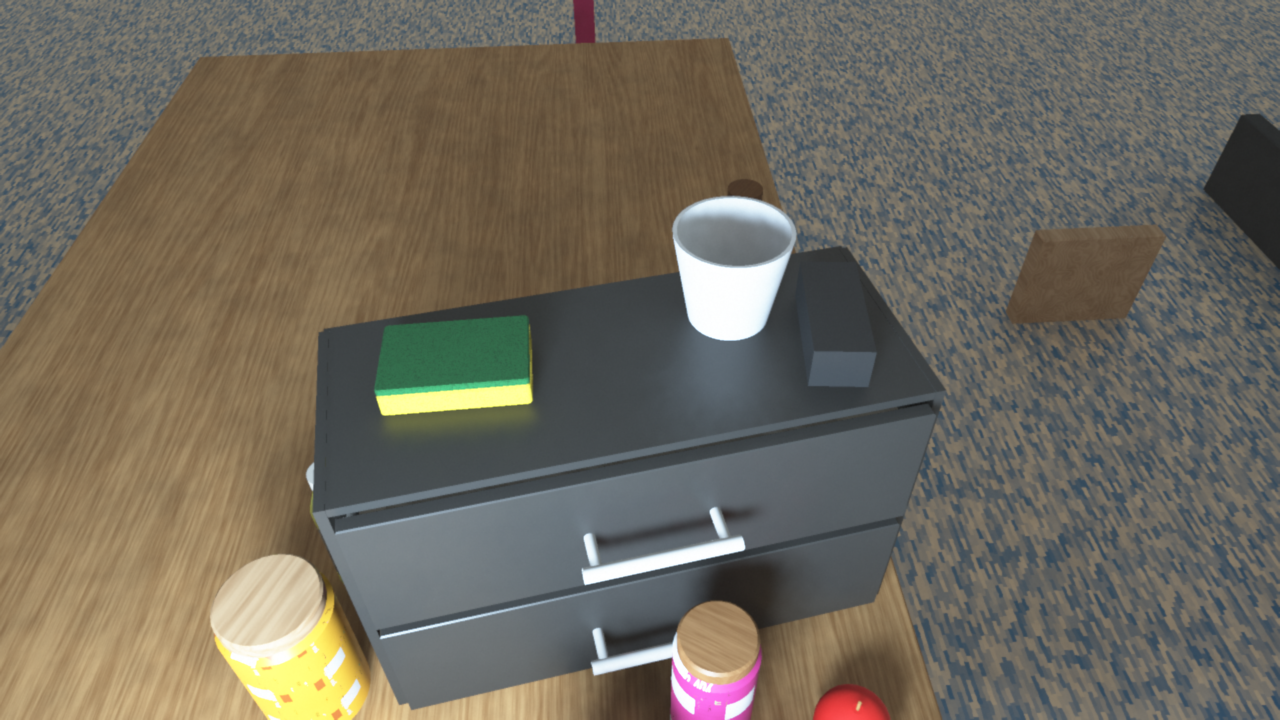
measured depth of the jar located at (290, 640) = 24.2 inches
nearer the camera, the point at (837, 494) or the point at (1174, 323) = the point at (837, 494)
the sponge located at (455, 365) distance from lens = 23.6 inches
foreground pick, the point at (1033, 1) vs the point at (362, 390) = the point at (362, 390)
depth of the point at (332, 281) = 44.7 inches
distance camera to the point at (662, 328) = 26.1 inches
